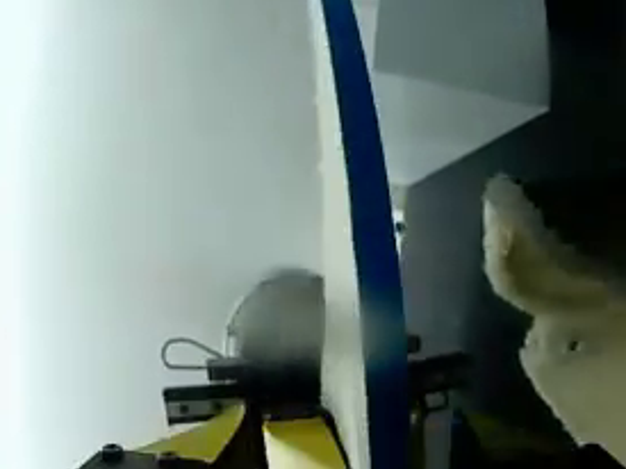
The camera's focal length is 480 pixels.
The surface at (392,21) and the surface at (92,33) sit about 1.55 m from each other.
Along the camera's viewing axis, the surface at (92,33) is 1.48 m out.
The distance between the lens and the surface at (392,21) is 0.31 m.
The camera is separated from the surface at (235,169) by 1.51 m.
